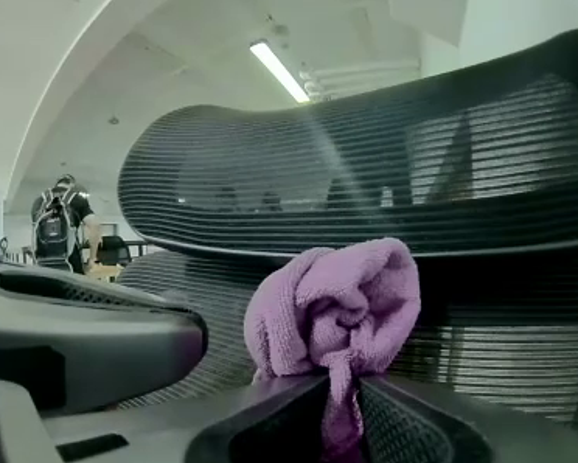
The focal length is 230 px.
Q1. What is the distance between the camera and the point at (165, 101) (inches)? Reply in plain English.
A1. The z-distance from the camera to the point at (165, 101) is 137.8 in.

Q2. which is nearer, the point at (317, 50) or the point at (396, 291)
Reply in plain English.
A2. Of the point at (317, 50) and the point at (396, 291), the one in front from the camera's view is the point at (396, 291).

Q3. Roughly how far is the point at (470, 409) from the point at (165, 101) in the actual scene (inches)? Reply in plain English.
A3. As the crow flies, the point at (470, 409) to the point at (165, 101) is 178.9 in.

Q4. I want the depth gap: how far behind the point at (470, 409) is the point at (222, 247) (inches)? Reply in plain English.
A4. The extra depth of the point at (222, 247) over the point at (470, 409) is 4.5 in.

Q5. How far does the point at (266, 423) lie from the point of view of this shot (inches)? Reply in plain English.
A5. In this image, the depth of the point at (266, 423) is roughly 2.3 in.

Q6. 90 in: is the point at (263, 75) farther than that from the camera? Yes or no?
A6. Yes.

